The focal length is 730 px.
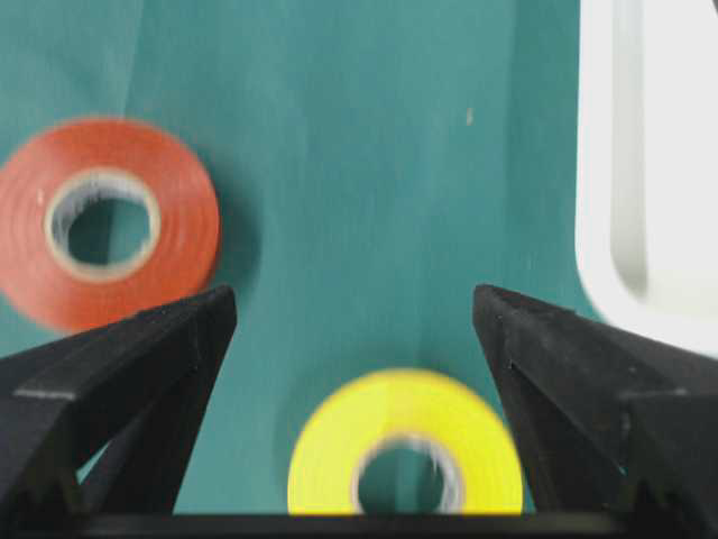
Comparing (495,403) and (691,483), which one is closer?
(691,483)

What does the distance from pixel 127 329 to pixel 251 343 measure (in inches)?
5.21

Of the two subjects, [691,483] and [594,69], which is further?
[594,69]

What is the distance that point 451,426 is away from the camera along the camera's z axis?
0.235 metres

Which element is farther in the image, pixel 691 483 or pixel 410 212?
pixel 410 212

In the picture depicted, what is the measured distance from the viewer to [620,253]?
10.49 inches

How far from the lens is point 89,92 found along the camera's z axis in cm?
26.2

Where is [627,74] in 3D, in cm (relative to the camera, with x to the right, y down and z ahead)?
(10.5, -8.0, 28.2)

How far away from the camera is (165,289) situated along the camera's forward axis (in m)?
0.233

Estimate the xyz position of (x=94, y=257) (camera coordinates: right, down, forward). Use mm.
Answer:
(-90, -8, 251)

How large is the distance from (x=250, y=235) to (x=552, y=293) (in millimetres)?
111

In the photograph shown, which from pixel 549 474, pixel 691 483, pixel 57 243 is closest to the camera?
pixel 691 483

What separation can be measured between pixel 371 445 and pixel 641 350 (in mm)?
139

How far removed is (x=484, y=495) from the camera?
0.761 feet

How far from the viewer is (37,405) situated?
86mm

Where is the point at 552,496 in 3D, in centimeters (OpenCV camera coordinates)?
(3.1, 3.4, 11.6)

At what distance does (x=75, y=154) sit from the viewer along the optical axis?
238 mm

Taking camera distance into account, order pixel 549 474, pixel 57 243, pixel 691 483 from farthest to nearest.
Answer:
1. pixel 57 243
2. pixel 549 474
3. pixel 691 483

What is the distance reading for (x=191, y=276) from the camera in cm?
23.4

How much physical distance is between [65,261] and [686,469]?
20.2cm

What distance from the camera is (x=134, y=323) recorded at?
0.400 ft

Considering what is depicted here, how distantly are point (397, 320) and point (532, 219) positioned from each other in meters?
0.063

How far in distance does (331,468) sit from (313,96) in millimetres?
134
